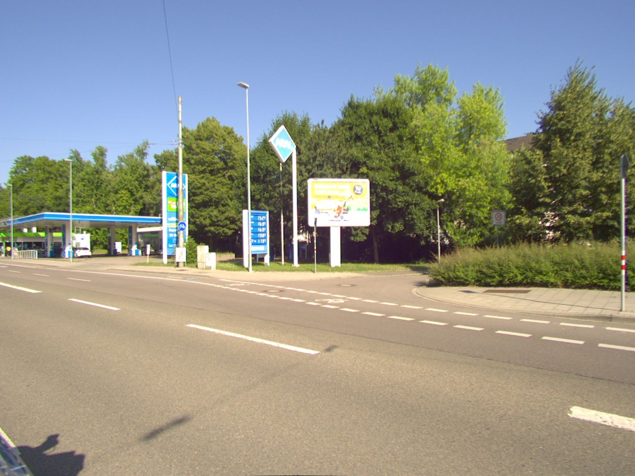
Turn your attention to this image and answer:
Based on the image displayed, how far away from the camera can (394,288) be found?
15.8 meters

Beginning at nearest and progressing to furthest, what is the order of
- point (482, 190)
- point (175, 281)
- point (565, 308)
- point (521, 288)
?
1. point (565, 308)
2. point (521, 288)
3. point (175, 281)
4. point (482, 190)

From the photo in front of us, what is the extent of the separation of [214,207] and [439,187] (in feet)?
85.7

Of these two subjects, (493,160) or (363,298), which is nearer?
(363,298)

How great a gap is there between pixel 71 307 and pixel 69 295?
3.43m

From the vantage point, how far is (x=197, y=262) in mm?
23949

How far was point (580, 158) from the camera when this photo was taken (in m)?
15.7

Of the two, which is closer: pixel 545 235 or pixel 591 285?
pixel 591 285

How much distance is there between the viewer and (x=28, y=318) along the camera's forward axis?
836cm

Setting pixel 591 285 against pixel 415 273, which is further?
pixel 415 273

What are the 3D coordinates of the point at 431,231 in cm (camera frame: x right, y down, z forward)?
(796, -42, 2817)

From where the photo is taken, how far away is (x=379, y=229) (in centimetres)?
3094

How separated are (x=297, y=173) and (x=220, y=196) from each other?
20.1m

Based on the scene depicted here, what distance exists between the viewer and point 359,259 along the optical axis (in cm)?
3910

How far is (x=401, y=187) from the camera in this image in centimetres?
2533

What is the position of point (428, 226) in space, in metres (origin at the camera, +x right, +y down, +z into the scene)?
(7.65, -0.76, 27.81)

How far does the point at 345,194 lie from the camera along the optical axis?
2447 centimetres

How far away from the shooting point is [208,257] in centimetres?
2326

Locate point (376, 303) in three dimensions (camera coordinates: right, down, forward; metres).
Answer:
(1.60, 1.75, 10.95)

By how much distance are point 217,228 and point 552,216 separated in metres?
36.4

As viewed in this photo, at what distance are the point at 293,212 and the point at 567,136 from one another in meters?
15.6

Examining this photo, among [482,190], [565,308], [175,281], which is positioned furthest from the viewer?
[482,190]

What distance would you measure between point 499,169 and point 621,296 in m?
21.0
